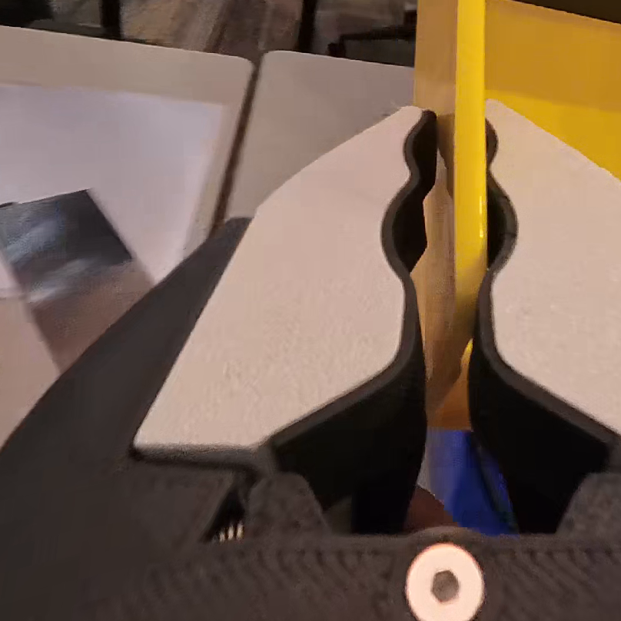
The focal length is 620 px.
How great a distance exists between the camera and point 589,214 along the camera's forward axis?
0.283ft

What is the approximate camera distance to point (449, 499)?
1.122ft

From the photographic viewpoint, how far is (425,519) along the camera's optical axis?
320 mm

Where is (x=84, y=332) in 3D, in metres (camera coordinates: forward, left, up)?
(0.459, 0.136, -0.005)

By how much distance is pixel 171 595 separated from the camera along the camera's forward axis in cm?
5.9

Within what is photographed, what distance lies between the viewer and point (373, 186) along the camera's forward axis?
0.322ft

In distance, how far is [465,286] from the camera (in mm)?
98

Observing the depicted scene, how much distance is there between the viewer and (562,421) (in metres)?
0.066

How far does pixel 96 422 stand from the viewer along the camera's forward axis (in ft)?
0.252

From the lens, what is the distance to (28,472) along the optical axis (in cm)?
7.4
